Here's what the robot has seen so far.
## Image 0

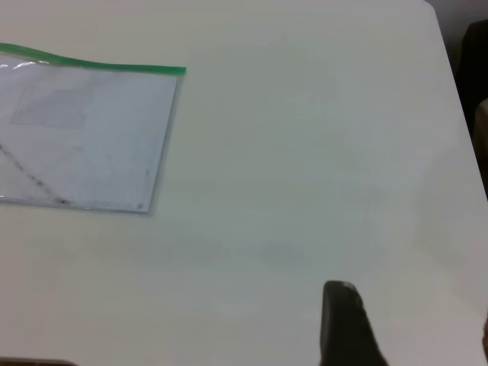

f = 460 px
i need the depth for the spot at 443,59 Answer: 655 millimetres
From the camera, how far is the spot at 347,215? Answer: 529 millimetres
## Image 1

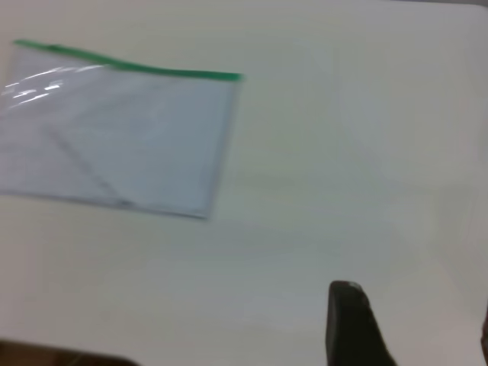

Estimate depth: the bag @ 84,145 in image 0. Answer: 578 millimetres
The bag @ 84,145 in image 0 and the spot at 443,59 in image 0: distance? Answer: 500 millimetres
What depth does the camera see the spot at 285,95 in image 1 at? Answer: 621 millimetres
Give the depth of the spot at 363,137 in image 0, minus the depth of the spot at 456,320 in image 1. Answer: 121 millimetres
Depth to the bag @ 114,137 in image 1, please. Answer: 605 millimetres
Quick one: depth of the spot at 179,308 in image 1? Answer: 487 millimetres
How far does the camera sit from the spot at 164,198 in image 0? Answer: 541 millimetres
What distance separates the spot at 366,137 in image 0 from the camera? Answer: 586 millimetres
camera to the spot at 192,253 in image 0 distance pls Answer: 505 millimetres
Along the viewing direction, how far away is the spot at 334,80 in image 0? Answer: 633 millimetres
